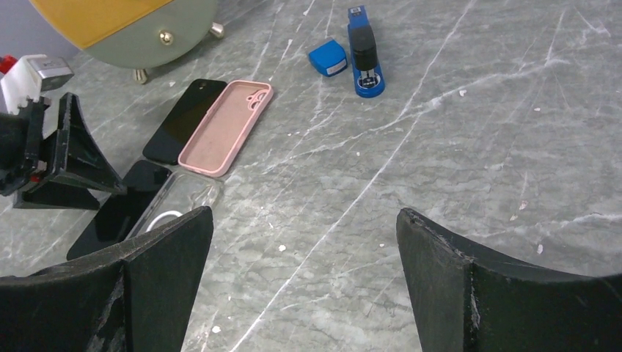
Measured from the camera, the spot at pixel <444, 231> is 11.0cm away.
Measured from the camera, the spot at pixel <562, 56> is 35.7cm away.
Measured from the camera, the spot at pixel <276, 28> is 52.8cm away.
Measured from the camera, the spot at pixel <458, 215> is 29.3cm away.
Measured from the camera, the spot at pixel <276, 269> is 30.8cm away.
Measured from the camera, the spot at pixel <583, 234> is 25.9cm away.
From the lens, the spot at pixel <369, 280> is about 28.2cm away.
